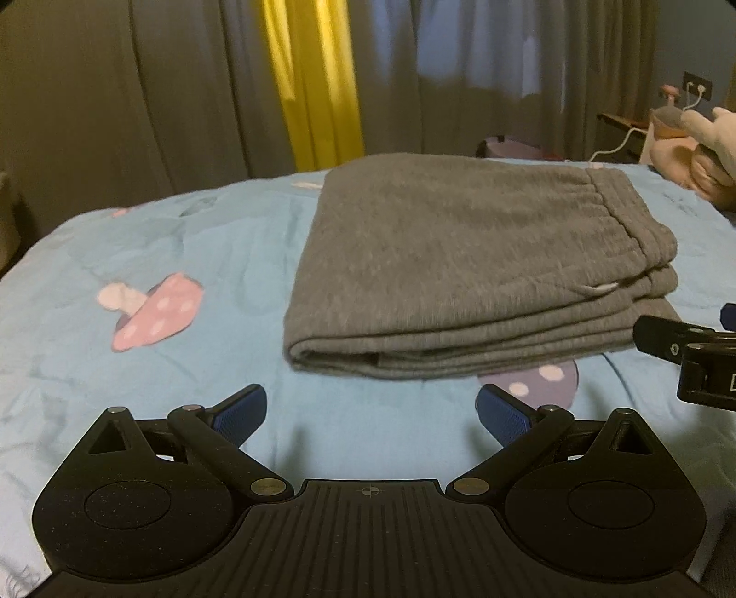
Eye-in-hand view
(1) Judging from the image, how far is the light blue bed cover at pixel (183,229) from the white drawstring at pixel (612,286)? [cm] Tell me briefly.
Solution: About 48 cm, straight-line.
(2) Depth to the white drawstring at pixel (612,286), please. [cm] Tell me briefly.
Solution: About 21 cm.
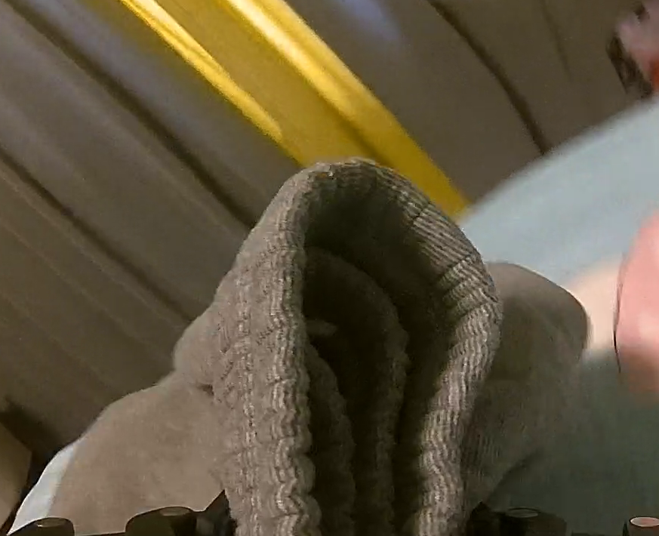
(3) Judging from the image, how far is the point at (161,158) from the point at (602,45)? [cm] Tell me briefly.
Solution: About 96 cm, straight-line.
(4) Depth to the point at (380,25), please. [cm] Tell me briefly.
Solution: About 97 cm.
